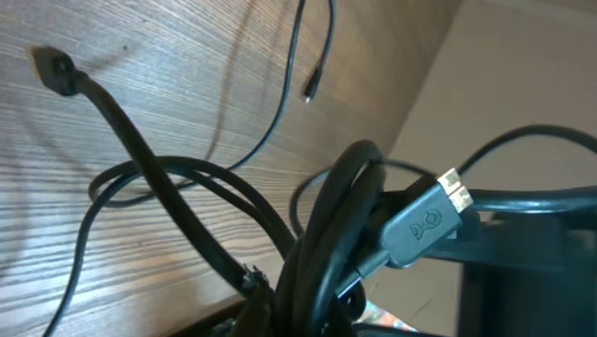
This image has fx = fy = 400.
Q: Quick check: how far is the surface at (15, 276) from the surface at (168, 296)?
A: Around 19.3 centimetres.
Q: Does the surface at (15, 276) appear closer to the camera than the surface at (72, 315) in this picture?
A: Yep.
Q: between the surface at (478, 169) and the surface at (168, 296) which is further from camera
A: The surface at (478, 169).
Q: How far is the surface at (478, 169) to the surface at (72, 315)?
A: Around 83.8 centimetres.
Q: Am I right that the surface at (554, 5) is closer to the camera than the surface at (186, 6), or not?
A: Nope.
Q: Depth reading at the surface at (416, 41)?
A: Around 77.4 centimetres.
